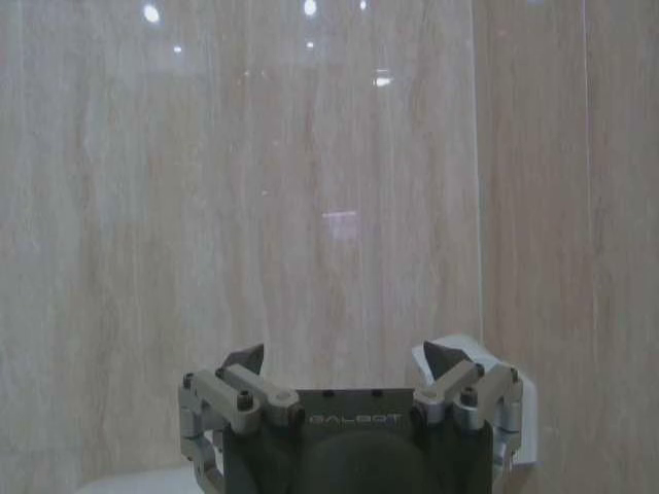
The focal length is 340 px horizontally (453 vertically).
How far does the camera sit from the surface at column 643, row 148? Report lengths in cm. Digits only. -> 29.2
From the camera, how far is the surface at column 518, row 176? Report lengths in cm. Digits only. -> 47.3
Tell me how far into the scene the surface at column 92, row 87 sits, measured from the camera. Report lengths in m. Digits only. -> 0.565
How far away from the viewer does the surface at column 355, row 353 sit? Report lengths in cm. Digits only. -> 57.7
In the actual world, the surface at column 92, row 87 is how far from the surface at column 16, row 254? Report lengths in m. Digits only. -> 0.249
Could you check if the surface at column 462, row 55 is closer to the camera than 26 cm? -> No.
